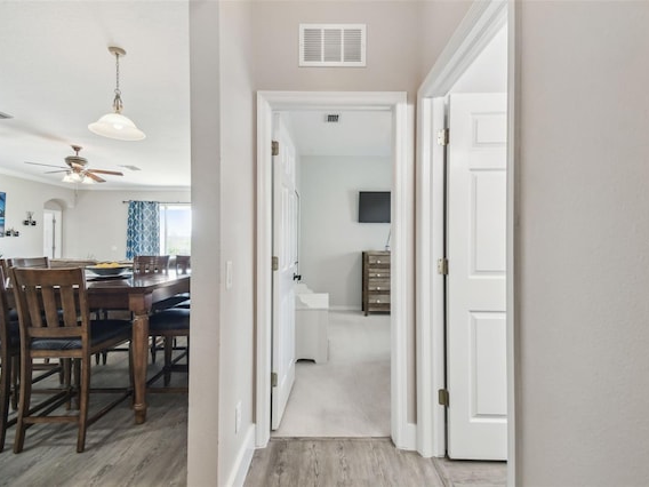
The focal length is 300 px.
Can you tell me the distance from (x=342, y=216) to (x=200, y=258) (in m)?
4.21

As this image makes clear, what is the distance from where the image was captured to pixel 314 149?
16.0 feet

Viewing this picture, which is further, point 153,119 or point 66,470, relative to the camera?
point 153,119

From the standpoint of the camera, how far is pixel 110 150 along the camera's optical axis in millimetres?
4836

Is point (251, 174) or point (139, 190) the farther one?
point (139, 190)

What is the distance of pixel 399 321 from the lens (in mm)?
1731

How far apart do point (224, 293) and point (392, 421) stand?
4.30ft

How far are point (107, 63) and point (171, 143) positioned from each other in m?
2.14

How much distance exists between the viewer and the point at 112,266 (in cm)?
309

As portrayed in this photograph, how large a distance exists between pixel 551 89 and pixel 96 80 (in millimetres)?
3486

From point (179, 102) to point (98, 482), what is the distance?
3.20 metres

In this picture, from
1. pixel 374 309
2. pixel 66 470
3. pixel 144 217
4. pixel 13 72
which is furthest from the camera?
pixel 144 217

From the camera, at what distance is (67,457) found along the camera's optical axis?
1.65 meters

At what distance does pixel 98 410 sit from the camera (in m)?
2.08

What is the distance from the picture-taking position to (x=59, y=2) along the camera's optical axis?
6.02ft

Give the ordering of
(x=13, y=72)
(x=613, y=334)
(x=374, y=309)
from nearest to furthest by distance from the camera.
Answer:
(x=613, y=334)
(x=13, y=72)
(x=374, y=309)

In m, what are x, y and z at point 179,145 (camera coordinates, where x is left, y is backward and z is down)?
(2.22, -4.65, -1.50)

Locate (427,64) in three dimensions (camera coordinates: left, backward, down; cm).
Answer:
(-55, -162, -96)

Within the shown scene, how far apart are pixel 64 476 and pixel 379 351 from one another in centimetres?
263

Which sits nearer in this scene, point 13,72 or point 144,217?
point 13,72

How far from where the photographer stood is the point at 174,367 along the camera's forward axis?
2401 mm

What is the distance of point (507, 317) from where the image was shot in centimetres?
93

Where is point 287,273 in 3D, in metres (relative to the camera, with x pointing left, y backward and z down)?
(0.27, -2.17, 0.22)
